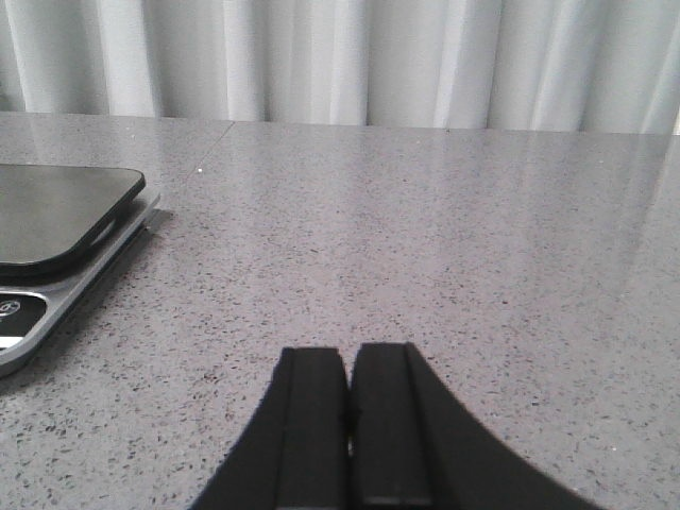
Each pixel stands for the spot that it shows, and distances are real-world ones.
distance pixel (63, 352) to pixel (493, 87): 0.604 m
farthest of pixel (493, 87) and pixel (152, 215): pixel (493, 87)
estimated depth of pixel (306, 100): 0.692 m
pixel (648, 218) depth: 0.423 m
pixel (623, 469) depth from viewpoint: 0.201 m
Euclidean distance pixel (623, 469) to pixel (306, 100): 0.582 m
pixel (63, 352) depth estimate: 0.252 m
